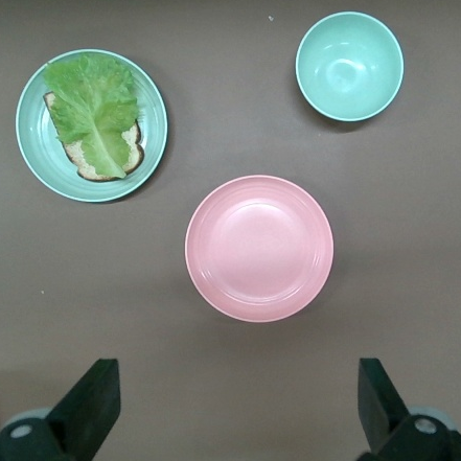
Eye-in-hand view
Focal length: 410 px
The green bowl near 349,63 vs the pink plate near 258,236: smaller in real life is the green bowl.
Sliding the green bowl near 349,63 over to the pink plate near 258,236 would move it in the image in this vertical direction: down.
The pink plate near 258,236 sits, compared with the green bowl near 349,63, to the left in the photo.
